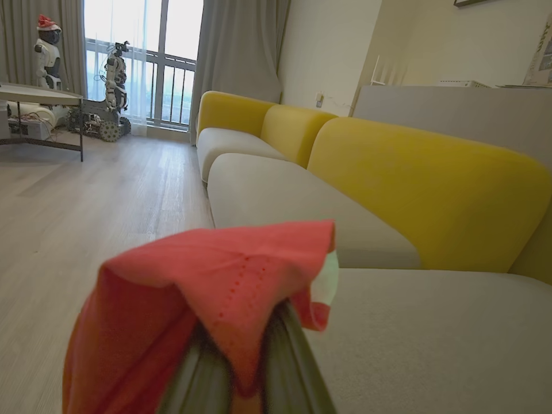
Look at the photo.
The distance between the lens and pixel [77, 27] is 2.756 m.
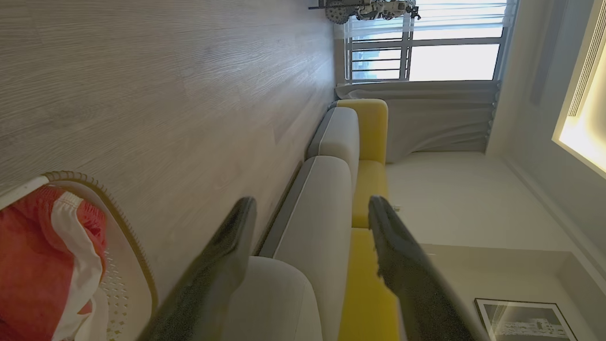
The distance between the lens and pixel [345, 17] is 3.152 m.
